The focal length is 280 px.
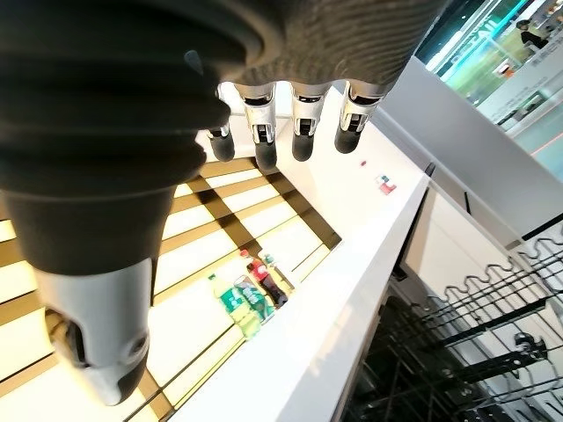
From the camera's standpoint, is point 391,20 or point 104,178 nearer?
point 104,178

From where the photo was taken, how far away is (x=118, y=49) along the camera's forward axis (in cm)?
3.6

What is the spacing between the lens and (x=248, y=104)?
0.13 m

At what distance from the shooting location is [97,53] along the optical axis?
35 mm

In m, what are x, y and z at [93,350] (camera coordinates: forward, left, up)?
(0.059, 0.037, -0.027)

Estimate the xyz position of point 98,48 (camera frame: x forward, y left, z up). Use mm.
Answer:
(35, 22, 22)

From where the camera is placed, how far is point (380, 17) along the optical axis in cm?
6.1

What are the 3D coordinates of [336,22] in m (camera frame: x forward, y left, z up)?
(0.062, -0.015, 0.045)

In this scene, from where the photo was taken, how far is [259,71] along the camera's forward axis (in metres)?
0.09

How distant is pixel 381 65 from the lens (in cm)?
8.1

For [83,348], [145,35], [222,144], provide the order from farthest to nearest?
[222,144] → [83,348] → [145,35]

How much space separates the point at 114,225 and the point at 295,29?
6.0 cm

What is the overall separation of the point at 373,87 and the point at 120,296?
9.7 centimetres

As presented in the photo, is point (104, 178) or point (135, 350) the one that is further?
point (135, 350)

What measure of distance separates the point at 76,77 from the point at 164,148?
0.01 meters

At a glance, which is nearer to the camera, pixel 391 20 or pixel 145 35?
pixel 145 35

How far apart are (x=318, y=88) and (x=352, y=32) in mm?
42

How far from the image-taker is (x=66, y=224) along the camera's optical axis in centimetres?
4.5

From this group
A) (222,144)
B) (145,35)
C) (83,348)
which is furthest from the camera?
(222,144)

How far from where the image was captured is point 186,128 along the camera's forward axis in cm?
4.9

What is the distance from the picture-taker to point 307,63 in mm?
83

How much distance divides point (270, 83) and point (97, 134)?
8.4 centimetres
